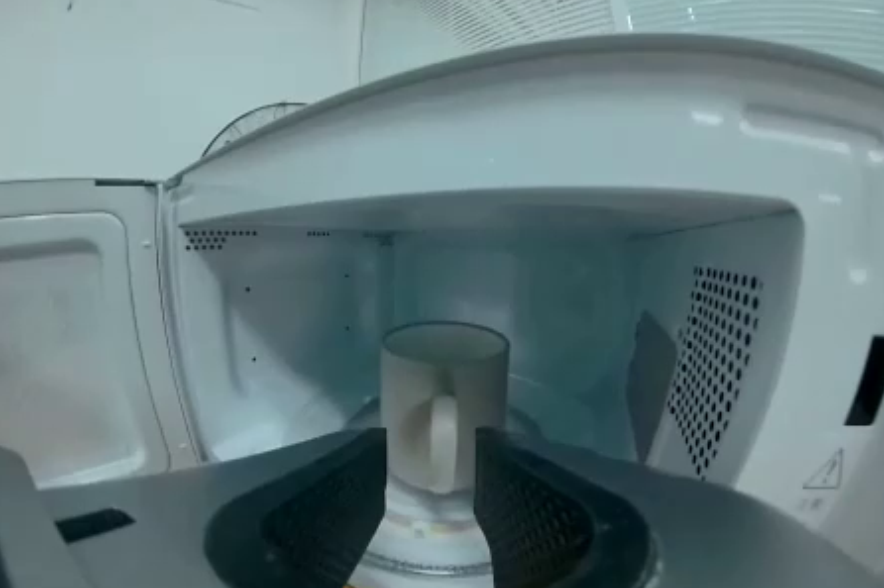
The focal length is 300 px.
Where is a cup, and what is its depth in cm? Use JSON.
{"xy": [446, 371], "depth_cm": 14.7}
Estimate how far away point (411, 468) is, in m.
0.162
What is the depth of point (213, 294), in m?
0.195
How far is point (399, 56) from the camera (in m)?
1.018
